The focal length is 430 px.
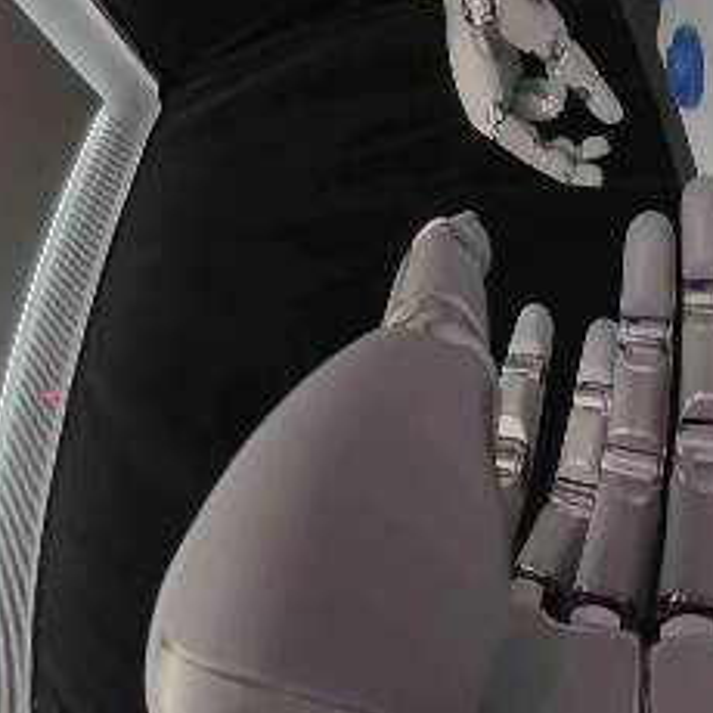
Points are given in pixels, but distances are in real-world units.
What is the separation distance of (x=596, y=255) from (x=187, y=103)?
1.328 meters

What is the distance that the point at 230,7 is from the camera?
118.5cm

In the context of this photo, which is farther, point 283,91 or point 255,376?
point 283,91

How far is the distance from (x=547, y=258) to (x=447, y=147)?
0.287 meters

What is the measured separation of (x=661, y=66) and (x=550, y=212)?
36.4cm

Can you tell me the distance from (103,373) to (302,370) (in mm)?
636

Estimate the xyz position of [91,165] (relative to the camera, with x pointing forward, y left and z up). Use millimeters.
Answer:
(1190, 865, 476)

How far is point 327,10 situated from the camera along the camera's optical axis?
3.728ft

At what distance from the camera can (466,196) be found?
72.1 centimetres

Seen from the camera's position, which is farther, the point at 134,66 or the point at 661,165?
the point at 134,66

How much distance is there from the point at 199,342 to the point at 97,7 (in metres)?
1.163

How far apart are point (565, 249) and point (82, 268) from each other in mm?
1286

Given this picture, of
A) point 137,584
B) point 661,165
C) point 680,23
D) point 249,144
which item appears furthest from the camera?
point 249,144

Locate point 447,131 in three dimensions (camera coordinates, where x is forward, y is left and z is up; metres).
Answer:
(0.788, -0.175, 0.359)

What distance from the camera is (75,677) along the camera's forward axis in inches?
31.90

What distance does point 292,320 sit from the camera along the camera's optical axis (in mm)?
805

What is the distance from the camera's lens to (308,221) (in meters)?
0.869

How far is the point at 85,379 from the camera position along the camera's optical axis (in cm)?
107.3

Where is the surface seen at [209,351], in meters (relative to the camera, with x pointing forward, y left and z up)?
(0.880, 0.311, 0.007)

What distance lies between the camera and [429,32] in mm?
915

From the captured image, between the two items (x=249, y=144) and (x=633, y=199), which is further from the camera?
(x=249, y=144)

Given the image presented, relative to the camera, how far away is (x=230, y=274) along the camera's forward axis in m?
0.923

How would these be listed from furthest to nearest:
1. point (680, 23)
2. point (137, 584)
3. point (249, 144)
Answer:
point (249, 144), point (137, 584), point (680, 23)
